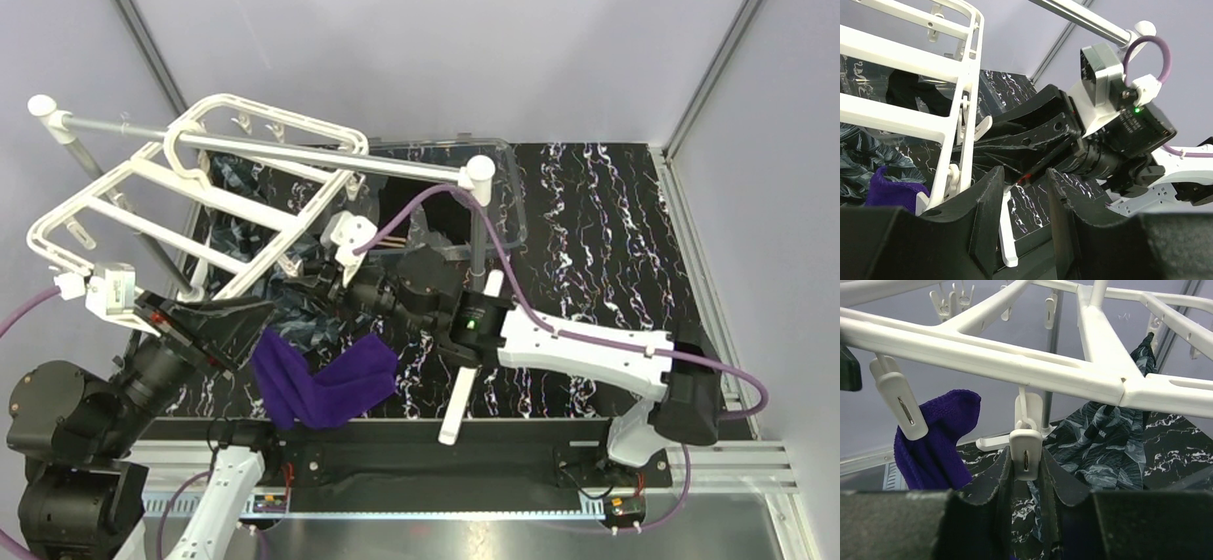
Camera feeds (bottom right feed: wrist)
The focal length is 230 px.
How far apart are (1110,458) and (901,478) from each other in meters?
0.482

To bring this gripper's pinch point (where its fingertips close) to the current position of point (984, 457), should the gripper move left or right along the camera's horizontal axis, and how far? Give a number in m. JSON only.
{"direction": "left", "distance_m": 0.114}

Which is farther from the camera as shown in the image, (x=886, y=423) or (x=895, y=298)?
(x=886, y=423)

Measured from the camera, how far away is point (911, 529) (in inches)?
1.20

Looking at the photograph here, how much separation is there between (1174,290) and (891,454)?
85.9cm

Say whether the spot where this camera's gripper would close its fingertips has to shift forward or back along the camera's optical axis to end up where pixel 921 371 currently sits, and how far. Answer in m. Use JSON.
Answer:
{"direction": "forward", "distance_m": 0.370}

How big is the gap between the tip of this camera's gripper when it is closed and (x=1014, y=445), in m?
0.031

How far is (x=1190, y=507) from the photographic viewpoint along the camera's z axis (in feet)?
0.106

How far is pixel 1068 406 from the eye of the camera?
2.383ft

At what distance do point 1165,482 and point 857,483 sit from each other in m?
0.739

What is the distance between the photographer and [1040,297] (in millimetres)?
490

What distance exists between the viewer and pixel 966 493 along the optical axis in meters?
0.076

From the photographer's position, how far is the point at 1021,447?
0.393 ft

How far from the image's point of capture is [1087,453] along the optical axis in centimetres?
43.2

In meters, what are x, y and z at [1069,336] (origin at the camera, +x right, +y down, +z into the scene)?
(0.103, -0.217, 0.573)

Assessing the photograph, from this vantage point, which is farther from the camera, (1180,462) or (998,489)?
(1180,462)

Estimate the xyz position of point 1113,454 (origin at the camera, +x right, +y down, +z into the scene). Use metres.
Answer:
(0.151, 0.058, 0.408)

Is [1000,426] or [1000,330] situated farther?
[1000,426]

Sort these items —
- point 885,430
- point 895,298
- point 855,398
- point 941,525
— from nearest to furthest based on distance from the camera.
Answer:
point 941,525
point 895,298
point 855,398
point 885,430

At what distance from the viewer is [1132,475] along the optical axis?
413mm

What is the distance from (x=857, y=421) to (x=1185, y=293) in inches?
35.15

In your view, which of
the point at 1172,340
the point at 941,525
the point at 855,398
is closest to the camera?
the point at 941,525

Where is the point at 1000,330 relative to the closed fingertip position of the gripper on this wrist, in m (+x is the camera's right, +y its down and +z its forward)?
(-0.061, -0.226, 0.362)

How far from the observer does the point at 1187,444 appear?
2.073ft

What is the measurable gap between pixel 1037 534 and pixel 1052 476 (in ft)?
1.375

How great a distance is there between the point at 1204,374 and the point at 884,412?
898 mm

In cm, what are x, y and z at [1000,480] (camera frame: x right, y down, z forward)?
(-1.1, 2.3, 9.0)
